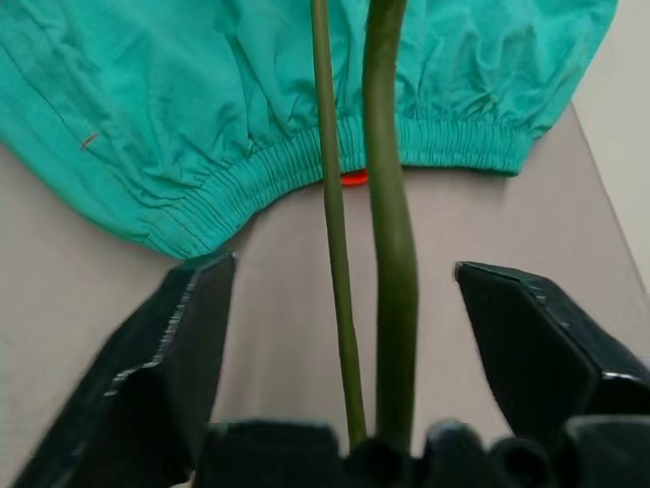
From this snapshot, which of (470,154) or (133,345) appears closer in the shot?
(133,345)

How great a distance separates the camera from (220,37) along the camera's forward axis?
7.14 inches

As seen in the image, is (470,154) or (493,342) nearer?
(493,342)

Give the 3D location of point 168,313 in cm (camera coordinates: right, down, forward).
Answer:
(-2.6, 1.2, 6.6)

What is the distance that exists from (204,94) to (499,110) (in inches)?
6.54

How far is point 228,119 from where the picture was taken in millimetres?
173

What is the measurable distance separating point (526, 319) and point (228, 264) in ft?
0.210

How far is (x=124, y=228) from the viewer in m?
0.161

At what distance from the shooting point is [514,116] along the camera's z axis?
0.235 meters

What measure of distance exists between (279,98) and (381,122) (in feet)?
0.383

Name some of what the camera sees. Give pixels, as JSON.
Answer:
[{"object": "wires", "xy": [391, 254]}]

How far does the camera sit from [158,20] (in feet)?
0.574

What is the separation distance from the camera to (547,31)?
257mm

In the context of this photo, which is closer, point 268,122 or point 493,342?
point 493,342

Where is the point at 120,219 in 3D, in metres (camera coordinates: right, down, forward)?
(-0.081, -0.009, 0.161)

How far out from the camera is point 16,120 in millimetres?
155

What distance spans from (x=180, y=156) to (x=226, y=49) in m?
0.054

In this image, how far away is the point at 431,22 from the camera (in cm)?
21.9
